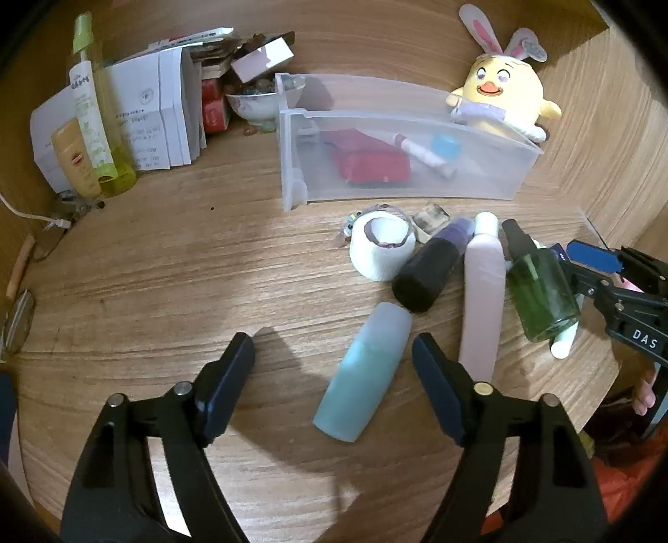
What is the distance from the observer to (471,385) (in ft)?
0.24

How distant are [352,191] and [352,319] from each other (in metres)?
0.10

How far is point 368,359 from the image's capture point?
0.11m

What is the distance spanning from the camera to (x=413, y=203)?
0.21 m

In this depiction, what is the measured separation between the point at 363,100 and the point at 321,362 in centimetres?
29.1

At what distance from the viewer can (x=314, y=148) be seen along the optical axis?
0.499 ft

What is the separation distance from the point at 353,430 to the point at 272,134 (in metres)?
0.31

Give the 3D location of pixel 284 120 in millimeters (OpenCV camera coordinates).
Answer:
(-29, -87, 130)

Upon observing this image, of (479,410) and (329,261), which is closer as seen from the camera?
(479,410)

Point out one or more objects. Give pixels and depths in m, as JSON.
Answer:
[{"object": "teal tube", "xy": [362, 371], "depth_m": 0.105}]

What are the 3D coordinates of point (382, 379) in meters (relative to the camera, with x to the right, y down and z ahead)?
(0.021, 0.048, 0.104)

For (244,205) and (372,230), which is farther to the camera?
(244,205)

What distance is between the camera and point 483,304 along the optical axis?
131mm

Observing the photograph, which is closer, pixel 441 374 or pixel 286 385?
pixel 441 374

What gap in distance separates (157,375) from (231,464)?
0.06 m

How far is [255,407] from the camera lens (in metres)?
0.10

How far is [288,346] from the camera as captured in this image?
0.12 meters

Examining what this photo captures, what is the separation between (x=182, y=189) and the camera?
20.2 centimetres
